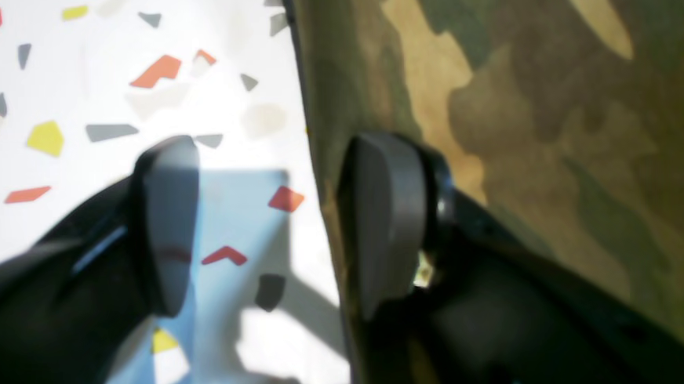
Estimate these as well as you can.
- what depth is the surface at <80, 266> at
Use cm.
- Looks like 6.7 centimetres.
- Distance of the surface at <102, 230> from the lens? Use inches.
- I'd estimate 2.9 inches.
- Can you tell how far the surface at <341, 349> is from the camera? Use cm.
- It's roughly 10.3 centimetres from the lens.
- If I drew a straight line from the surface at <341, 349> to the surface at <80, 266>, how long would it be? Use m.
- They're about 0.062 metres apart.
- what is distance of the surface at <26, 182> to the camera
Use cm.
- 10.4 centimetres or so.
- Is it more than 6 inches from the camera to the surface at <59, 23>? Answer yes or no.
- No.
